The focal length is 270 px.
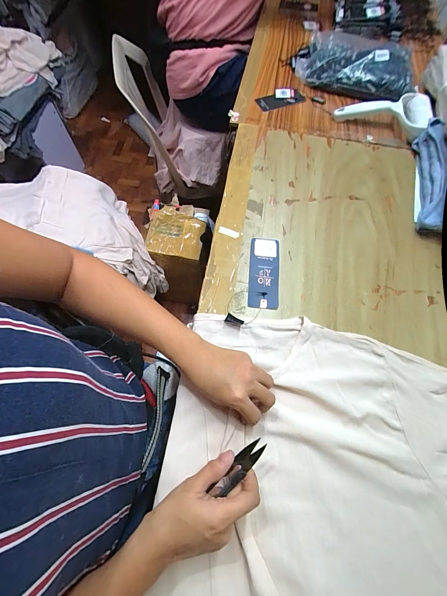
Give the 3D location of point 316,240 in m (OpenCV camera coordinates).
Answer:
(0.154, -0.094, 0.447)

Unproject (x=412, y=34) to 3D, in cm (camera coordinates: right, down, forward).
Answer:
(51.4, -72.0, 73.9)

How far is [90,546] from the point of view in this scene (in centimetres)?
23.4

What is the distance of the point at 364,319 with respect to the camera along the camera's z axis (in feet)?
1.309

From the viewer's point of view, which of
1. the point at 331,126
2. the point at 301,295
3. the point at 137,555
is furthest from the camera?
the point at 331,126

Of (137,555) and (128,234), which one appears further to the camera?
(128,234)

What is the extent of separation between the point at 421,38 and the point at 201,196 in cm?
79.3

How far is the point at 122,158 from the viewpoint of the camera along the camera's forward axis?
5.604 ft

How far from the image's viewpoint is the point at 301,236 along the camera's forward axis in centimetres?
45.0

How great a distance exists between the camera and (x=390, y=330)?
39.4 centimetres

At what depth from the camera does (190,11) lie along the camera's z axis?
0.687 metres

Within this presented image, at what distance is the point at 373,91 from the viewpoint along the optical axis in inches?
23.34

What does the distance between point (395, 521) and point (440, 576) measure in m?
0.059

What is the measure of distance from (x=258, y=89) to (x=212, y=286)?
20.96 inches

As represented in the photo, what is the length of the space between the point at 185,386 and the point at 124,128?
2.051 meters

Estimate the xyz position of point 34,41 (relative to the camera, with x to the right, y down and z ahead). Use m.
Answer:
(-0.818, -1.112, 1.175)

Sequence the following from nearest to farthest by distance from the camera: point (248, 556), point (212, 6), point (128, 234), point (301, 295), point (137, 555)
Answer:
1. point (137, 555)
2. point (248, 556)
3. point (301, 295)
4. point (212, 6)
5. point (128, 234)

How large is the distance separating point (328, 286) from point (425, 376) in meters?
0.172

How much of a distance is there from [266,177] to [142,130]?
1.653 m

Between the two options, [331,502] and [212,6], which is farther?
[212,6]

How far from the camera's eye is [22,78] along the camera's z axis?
114.4 centimetres

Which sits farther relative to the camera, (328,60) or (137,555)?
(328,60)

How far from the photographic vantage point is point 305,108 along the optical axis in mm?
607
